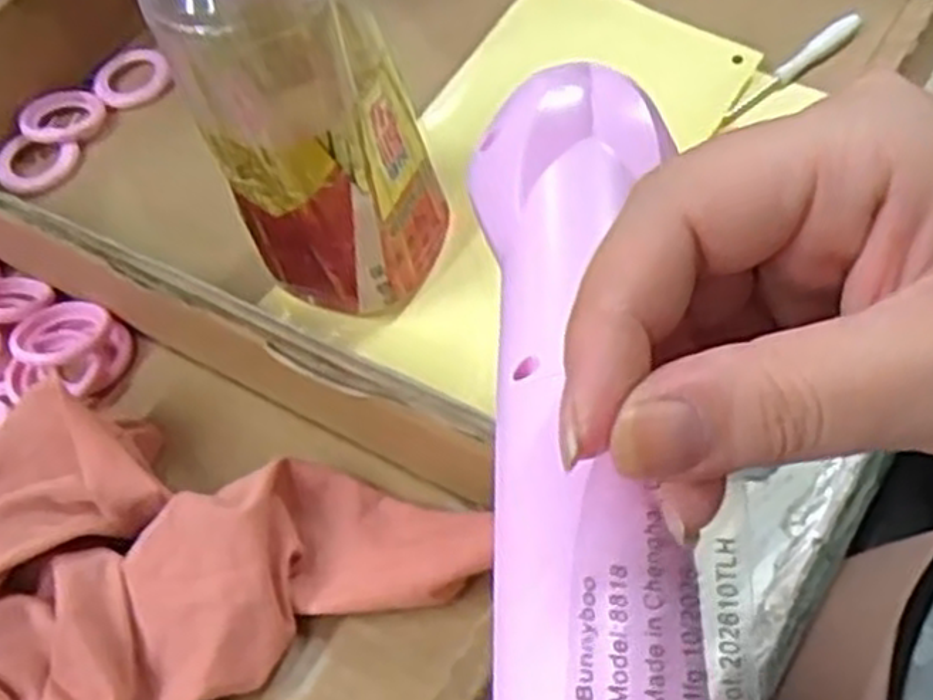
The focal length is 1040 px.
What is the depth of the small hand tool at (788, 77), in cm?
46.0
